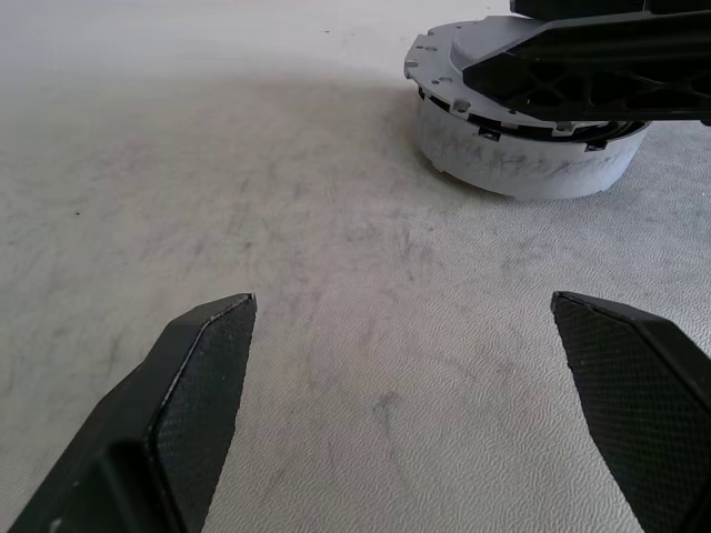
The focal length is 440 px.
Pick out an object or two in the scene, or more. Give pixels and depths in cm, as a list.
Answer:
- motor housing [522,166]: 15.3 cm

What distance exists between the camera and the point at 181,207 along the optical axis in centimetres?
16.6

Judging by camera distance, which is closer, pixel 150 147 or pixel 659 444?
pixel 659 444

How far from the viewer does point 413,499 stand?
0.10 metres

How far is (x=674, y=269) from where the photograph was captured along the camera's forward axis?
14.5 centimetres

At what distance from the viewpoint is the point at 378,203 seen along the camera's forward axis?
16.8cm

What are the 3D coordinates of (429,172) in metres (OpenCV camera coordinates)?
(0.030, -0.040, 0.182)

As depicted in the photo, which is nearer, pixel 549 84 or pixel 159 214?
pixel 549 84

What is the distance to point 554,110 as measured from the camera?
0.14 m

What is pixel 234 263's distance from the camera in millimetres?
146

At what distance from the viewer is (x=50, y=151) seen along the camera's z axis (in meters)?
0.19

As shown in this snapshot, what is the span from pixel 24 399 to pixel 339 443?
8.3 centimetres

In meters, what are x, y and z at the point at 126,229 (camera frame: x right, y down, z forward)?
(-0.084, -0.014, 0.158)

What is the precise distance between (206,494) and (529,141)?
0.14 metres

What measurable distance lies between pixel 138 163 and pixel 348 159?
0.09 m

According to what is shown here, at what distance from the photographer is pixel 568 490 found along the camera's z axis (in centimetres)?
9.8

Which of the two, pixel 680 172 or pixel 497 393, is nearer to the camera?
pixel 497 393

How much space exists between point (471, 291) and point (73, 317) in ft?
0.40
